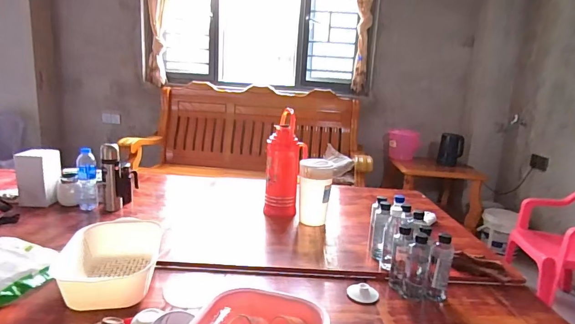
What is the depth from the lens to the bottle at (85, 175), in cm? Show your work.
Edges: (85, 147), (88, 211)
Actual size across the line of sight ≈ 23.6 cm
Size in the image = √((88 − 85)² + (211 − 147)²) = 64 px
Focal length ≈ 370 px
Distance = focal length × actual size / size in the image = 370 × 23.6 / 64 = 136.4 cm
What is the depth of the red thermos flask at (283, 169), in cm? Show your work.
Edges: (289, 107), (284, 217)
Actual size across the line of sight ≈ 43.2 cm
Size in the image = √((289 − 284)² + (217 − 107)²) = 110 px
Distance = focal length × actual size / size in the image = 370 × 43.2 / 110 = 145.3 cm
